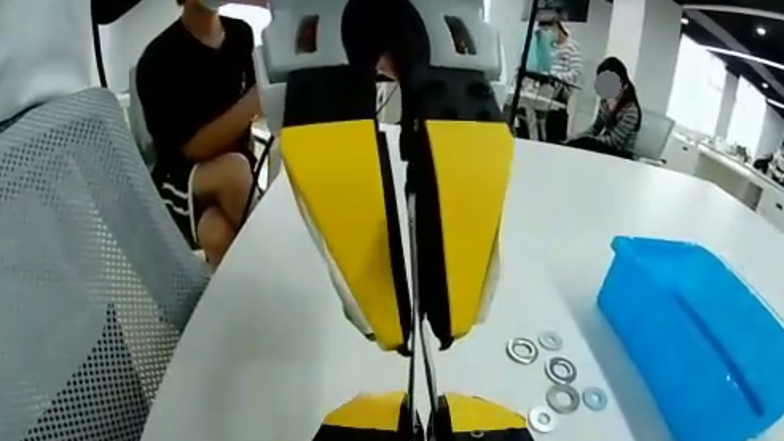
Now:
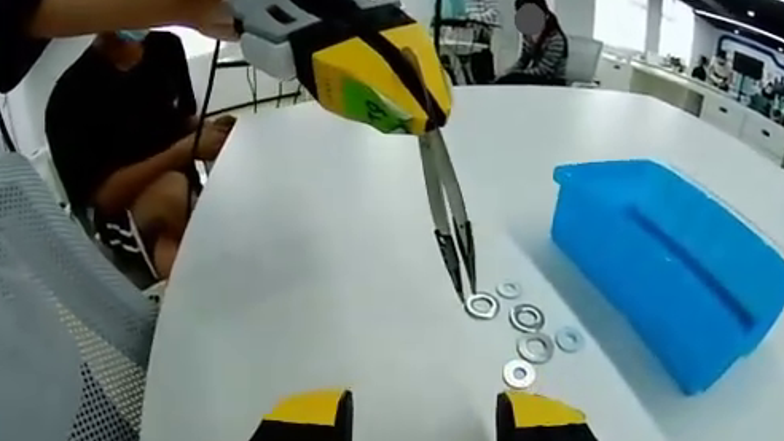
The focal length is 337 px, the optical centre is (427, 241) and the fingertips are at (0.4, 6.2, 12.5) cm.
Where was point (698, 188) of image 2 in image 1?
[739, 279]
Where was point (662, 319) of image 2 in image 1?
[681, 394]
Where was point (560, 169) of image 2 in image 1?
[617, 239]
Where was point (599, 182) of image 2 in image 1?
[650, 257]
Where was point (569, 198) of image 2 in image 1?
[620, 267]
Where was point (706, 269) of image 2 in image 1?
[731, 356]
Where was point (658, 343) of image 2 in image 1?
[674, 416]
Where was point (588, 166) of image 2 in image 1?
[643, 241]
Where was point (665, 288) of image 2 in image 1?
[690, 365]
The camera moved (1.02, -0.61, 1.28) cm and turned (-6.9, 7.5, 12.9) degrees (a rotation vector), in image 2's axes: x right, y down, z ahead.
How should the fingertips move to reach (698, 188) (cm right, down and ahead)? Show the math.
In image 1: (739, 279)
Lens distortion: too large to triangulate
Estimated depth ≈ 19.6 cm
Right of the camera ≈ 21.1 cm
Down from the camera ≈ -4.1 cm
From the fingertips = (right, down, depth) - fingertips = (21.1, -4.1, 19.6) - (0.4, 6.2, 12.5) = (20.7, -10.3, 7.1) cm
Would closing now pinch that exact spot? no
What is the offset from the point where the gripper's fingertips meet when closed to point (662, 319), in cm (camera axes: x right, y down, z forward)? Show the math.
In image 1: (681, 394)
Lens distortion: too large to triangulate
Estimated depth ≈ 14.2 cm
Right of the camera ≈ 12.3 cm
Down from the camera ≈ 4.1 cm
From the fingertips = (right, down, depth) - fingertips = (12.3, 4.1, 14.2) - (0.4, 6.2, 12.5) = (11.9, -2.1, 1.7) cm
Would closing now pinch that exact spot? no
